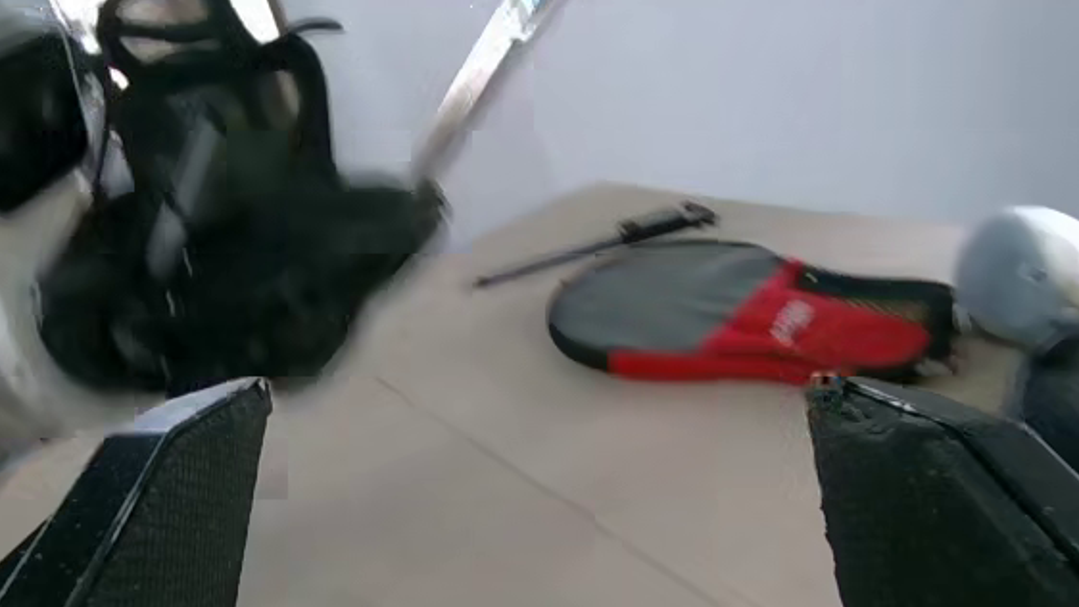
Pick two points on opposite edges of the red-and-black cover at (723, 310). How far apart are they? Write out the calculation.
Real size ≈ 26.2 cm
Opposite edges: (550, 306), (953, 317)
Size in pixels = sqrt((953 - 550)^2 + (317 - 306)^2) = 403 px
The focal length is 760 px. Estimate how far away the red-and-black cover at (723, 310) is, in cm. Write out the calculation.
Depth = focal length * real size / size in pixels = 760 * 26.2 / 403 = 49.4 cm
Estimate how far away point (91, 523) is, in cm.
6.4
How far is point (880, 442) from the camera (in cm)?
8.0
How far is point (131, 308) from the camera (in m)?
0.191
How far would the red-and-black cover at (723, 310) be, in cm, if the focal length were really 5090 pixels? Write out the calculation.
Depth = focal length * real size / size in pixels = 5090 * 26.2 / 403 = 330.9 cm
